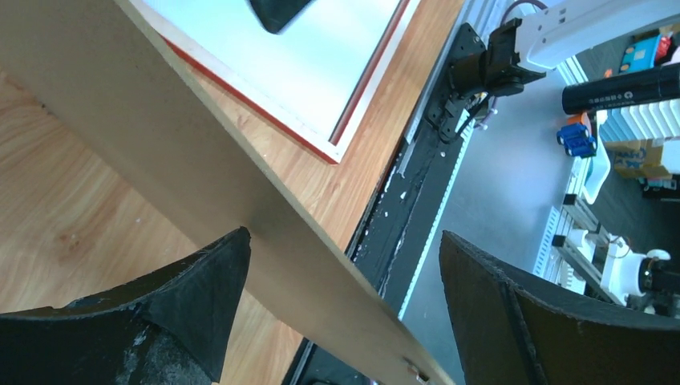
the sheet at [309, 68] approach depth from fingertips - 12.2 in
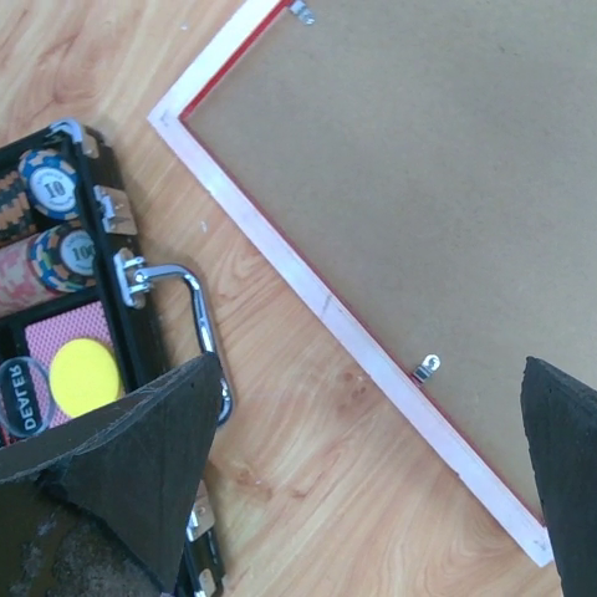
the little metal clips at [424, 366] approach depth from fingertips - 3.2 in
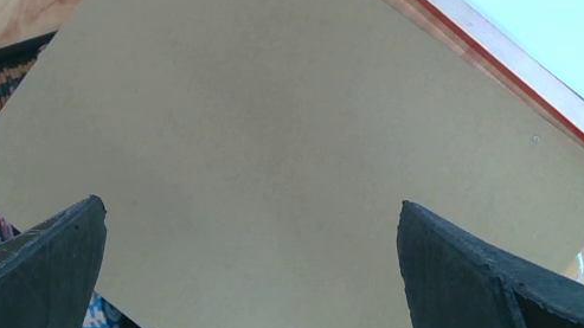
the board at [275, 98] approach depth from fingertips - 7.5 in
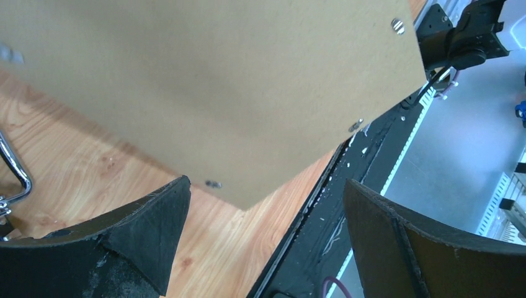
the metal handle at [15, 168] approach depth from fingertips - 3.2 in
